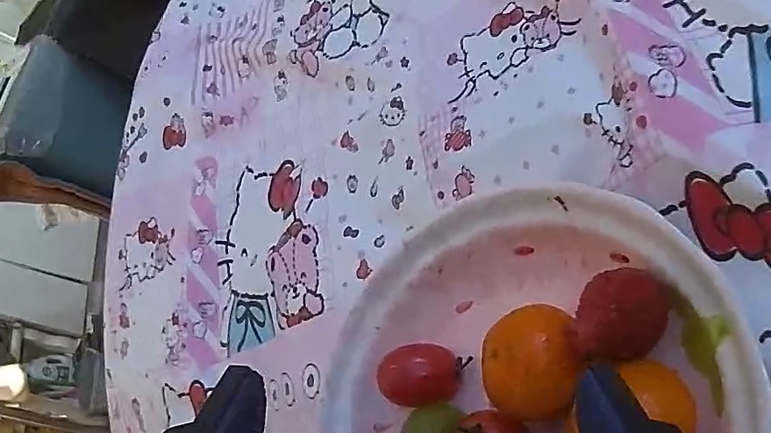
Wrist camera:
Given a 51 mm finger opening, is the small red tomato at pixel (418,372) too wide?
no
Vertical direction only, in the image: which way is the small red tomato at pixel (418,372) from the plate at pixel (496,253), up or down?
down
